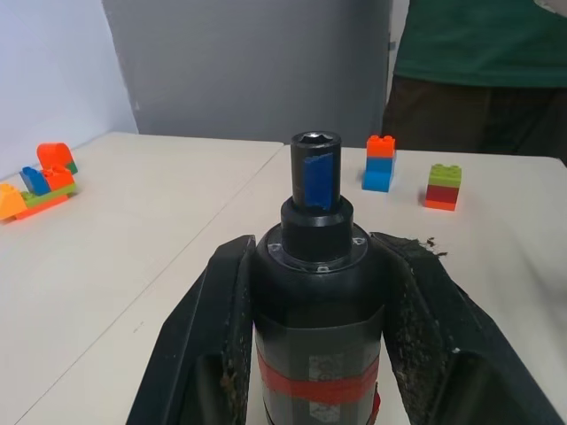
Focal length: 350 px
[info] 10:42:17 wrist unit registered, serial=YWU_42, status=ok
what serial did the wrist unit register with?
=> YWU_42
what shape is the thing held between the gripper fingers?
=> roughly cylindrical, narrower at the top
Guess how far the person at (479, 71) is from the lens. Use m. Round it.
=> 0.60 metres.
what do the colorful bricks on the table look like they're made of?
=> they look like they're made of plastic.
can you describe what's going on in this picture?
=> a dark gripper is holding an upright black object above a pale tabletop. some colorful toy bricks sit around on the table, and someone in a green top is at the far side.
